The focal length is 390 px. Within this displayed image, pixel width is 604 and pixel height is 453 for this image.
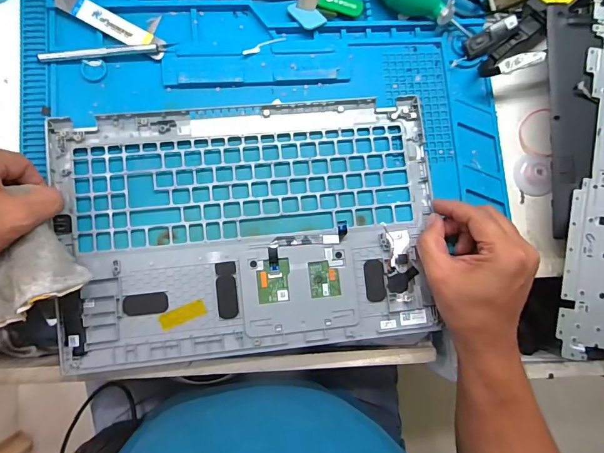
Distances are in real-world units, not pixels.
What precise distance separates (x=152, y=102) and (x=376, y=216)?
0.821ft

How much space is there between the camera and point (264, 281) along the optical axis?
0.379m

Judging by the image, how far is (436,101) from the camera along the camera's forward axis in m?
0.424

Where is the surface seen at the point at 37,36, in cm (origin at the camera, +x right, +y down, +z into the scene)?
(-26.0, -18.6, 38.5)

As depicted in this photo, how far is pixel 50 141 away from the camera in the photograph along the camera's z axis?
0.366 metres

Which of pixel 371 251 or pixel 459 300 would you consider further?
pixel 371 251

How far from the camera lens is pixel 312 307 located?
37.8 cm

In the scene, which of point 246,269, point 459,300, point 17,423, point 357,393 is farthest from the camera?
point 17,423

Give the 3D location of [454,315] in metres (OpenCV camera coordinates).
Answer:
(0.133, 0.078, 0.346)

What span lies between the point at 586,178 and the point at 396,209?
0.182 meters

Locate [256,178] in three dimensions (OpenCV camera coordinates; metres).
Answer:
(-0.045, -0.048, 0.390)

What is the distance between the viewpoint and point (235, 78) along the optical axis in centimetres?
39.7

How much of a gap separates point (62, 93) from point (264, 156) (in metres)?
0.207

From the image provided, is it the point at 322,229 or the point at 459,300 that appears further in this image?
the point at 322,229

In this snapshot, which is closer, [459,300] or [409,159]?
[459,300]

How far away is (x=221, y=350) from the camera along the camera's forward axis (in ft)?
1.209

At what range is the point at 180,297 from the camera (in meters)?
0.368

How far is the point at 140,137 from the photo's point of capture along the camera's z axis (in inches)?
14.98

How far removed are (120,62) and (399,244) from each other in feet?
1.082

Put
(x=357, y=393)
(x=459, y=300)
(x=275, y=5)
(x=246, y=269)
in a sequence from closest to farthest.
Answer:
1. (x=459, y=300)
2. (x=246, y=269)
3. (x=275, y=5)
4. (x=357, y=393)

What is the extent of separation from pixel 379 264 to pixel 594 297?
204 millimetres

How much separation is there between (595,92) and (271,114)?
1.039 feet

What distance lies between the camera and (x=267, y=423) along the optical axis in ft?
1.128
